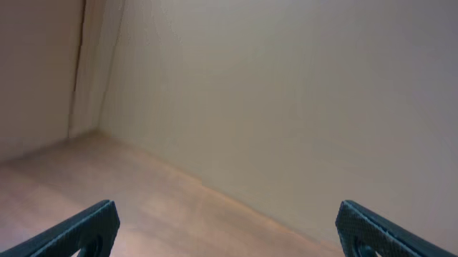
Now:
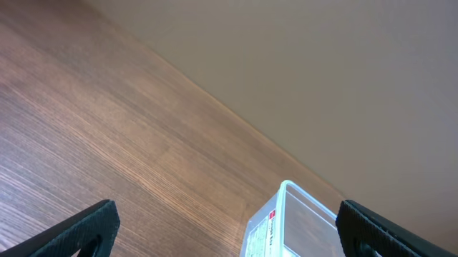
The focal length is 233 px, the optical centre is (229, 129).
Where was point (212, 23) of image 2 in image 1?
[204, 135]
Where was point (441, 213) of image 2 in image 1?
out of view
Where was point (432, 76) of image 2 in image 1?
[404, 149]
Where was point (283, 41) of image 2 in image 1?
[264, 140]
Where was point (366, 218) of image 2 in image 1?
on the gripper
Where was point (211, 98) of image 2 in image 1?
[216, 193]
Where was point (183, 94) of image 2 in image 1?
[190, 201]
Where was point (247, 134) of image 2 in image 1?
[251, 224]
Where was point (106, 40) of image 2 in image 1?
[124, 169]
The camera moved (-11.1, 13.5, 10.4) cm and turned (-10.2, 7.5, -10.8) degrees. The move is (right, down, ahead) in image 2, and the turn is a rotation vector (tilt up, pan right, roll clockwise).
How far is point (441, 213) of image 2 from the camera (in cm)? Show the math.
Same point in image 1: out of view, so can't triangulate
Depth by eye ≈ 65.6 cm
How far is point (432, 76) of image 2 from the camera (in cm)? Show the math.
Same point in image 1: (404, 149)
Lens distortion: small
Without the rotation = (404, 149) rotated by (10.2, -7.5, 10.8) degrees = (357, 135)
Shift in x = 357 − 432 = -75 px
Pixels from centre = 357 − 229 = 128 px
Depth = (focal length × move right − pixels from centre × move ahead) ÷ shift = (233 × (-11.1) − 128 × 10.4) ÷ (-75) = (-2586.3 − 1331.2) ÷ (-75) = -3917.5 ÷ (-75) = 52.2 cm
